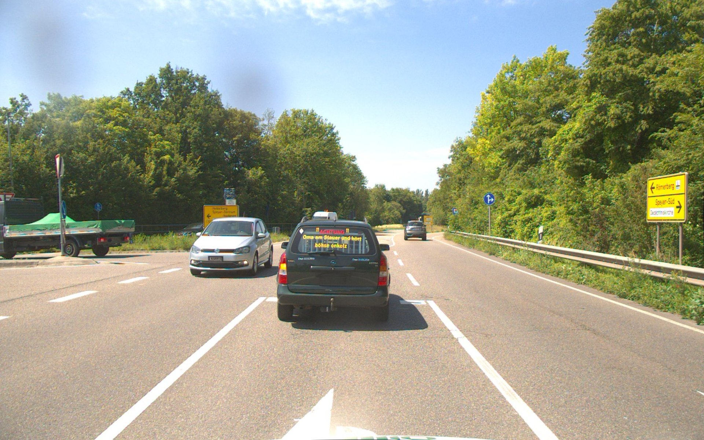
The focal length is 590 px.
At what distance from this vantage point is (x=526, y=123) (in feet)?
123

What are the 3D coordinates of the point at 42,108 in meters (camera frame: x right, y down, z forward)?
(-26.16, -8.51, 49.09)

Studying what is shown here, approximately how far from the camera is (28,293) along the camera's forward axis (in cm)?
1125

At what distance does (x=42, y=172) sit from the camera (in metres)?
38.8

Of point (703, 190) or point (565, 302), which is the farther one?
point (703, 190)

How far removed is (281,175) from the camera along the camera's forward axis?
73.0 meters

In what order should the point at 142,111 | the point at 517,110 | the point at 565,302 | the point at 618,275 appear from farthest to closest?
the point at 142,111 > the point at 517,110 > the point at 618,275 > the point at 565,302

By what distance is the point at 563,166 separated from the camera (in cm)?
2491

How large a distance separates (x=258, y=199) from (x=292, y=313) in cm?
5512

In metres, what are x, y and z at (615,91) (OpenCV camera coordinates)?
(10.54, -4.88, 24.24)

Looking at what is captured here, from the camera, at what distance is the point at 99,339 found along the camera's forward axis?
23.4 ft

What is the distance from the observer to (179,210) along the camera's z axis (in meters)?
50.2

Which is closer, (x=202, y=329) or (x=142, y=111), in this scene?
(x=202, y=329)

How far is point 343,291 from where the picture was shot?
26.2 ft

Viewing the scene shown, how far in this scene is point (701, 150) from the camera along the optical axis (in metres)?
16.3

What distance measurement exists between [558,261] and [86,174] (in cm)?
3484

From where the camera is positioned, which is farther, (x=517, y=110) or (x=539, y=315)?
(x=517, y=110)

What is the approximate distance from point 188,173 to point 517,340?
46138 mm

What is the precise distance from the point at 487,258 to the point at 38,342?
18713mm

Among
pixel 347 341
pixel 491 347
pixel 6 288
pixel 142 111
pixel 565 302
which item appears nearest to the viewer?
pixel 491 347

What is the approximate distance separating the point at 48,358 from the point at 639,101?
21.4m

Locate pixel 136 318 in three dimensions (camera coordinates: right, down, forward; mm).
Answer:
(-3260, 1432, 8731)

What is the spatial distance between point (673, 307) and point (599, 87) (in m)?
14.3
